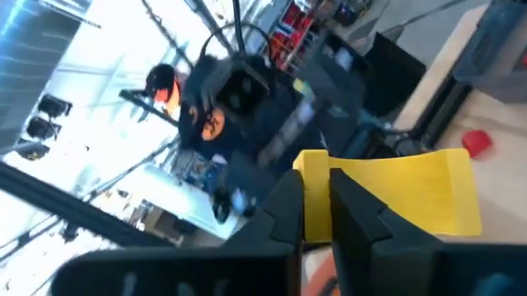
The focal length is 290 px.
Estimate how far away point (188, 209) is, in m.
4.781
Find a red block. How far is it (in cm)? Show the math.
Position in the image: (476, 141)
Edge pixels: (469, 131), (482, 151)
Apparent span = √((482 − 469)² + (151 − 131)²) = 24 px
True span ≈ 3.4 cm
Depth = focal length × true span ÷ apparent span = 290 × 3.4 ÷ 24 = 41.1 cm
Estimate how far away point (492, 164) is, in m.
0.397
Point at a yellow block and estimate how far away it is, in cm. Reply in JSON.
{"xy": [424, 183], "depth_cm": 11.7}
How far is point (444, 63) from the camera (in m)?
0.647
